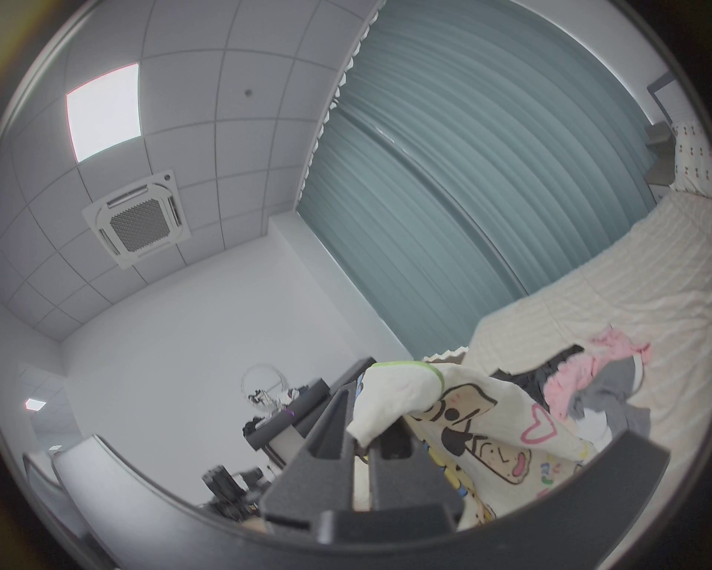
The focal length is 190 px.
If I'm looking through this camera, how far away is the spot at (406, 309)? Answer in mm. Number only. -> 2175
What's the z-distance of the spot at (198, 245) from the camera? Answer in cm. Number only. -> 200.4
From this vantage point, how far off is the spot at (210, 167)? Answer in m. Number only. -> 1.369
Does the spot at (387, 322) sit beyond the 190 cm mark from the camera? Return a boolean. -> true
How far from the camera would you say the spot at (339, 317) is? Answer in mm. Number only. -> 2399
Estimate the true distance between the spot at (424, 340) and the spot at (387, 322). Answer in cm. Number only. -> 55.2
